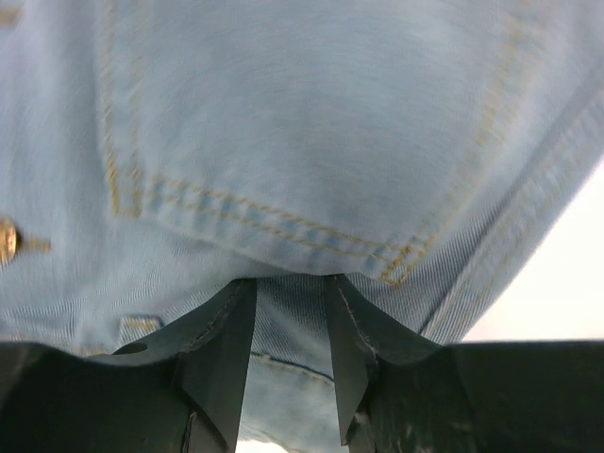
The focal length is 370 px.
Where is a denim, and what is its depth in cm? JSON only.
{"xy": [399, 145], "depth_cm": 12.2}
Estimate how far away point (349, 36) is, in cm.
11.4
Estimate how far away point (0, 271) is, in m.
0.14
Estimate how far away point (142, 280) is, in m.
0.14
